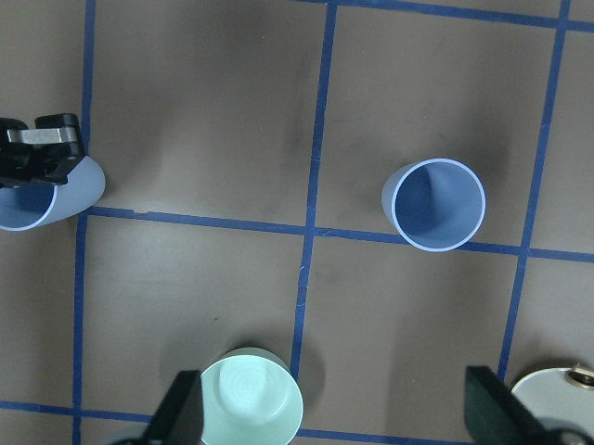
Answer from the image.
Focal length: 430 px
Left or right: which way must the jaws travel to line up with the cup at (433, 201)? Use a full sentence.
In this image, the cup at (433, 201) sits on the gripper's right.

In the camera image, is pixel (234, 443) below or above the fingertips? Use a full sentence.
Pixel (234, 443) appears below the fingertips in the camera image.

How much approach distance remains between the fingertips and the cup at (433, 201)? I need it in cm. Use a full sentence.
Along the tool axis, the cup at (433, 201) sits beyond the tool tip by 30.0 centimetres.

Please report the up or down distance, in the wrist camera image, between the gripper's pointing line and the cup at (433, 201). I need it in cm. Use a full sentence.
In the wrist view, the vertical jog that puts the tool tip in line with the cup at (433, 201) is 5.0 centimetres up.

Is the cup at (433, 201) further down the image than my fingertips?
No.

